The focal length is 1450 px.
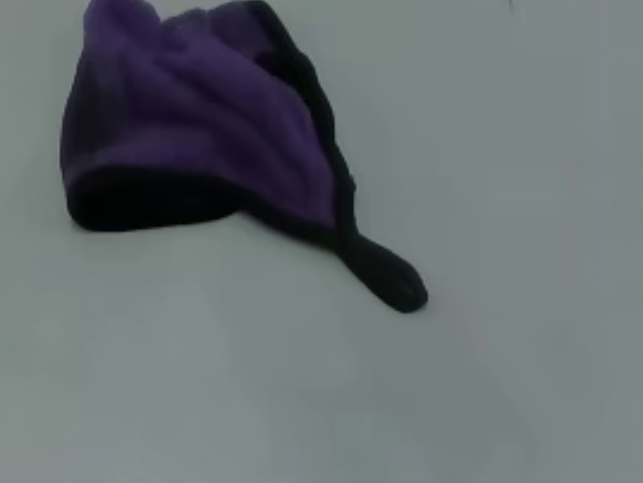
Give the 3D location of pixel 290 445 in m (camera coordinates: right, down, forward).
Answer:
(-0.011, 0.073, 0.515)

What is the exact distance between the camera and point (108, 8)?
1.926ft

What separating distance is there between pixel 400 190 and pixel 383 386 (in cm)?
8.9

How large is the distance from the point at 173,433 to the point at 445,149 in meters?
0.167

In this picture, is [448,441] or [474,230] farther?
[474,230]

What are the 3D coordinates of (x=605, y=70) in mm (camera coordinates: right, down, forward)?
(119, -72, 620)

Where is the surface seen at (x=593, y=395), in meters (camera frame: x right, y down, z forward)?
(0.098, 0.056, 0.533)

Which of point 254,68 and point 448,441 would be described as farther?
point 254,68

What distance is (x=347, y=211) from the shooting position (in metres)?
0.569

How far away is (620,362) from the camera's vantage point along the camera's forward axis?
0.541 m

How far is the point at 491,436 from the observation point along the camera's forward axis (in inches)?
20.51

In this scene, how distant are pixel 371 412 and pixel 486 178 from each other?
117 millimetres

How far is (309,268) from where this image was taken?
0.557 m

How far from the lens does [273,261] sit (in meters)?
0.558

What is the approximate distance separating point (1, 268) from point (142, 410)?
0.270 feet

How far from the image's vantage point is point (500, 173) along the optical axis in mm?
587

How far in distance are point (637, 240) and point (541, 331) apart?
2.30 inches

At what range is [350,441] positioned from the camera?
1.695ft

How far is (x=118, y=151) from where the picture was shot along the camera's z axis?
1.821ft

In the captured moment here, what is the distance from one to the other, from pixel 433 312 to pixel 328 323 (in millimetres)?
40
